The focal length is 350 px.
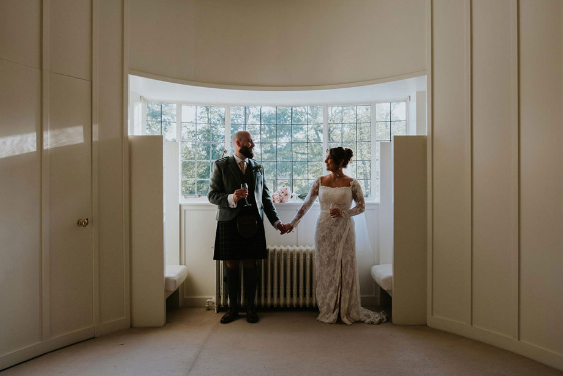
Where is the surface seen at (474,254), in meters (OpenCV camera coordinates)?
(1.63, 0.56, 2.97)

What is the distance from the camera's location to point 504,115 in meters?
2.75

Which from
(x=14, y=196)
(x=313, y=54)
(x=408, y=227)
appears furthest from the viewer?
(x=313, y=54)

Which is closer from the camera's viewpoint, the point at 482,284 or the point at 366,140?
the point at 482,284

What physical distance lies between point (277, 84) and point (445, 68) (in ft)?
5.64

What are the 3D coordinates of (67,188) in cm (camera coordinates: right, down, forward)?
(-176, 1, 288)

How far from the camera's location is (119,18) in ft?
10.6

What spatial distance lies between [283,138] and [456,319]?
8.88 ft

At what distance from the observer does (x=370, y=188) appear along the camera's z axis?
14.2 feet

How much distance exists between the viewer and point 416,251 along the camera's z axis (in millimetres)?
3340

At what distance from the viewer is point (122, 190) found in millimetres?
3248

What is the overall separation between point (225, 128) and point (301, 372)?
2967 millimetres

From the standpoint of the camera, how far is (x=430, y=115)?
3311mm

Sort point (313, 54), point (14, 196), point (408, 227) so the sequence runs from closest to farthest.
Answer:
point (14, 196), point (408, 227), point (313, 54)

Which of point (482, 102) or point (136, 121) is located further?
point (136, 121)

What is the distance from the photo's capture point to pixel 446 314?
3.17 m

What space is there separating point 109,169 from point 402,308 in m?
3.00

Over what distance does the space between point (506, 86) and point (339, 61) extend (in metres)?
1.72

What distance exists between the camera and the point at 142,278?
3.32 m

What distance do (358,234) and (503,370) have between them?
5.56 ft

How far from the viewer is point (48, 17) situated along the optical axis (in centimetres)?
275

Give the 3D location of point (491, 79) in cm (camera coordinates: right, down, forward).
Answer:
(169, -88, 284)

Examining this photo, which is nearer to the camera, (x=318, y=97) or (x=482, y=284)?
(x=482, y=284)
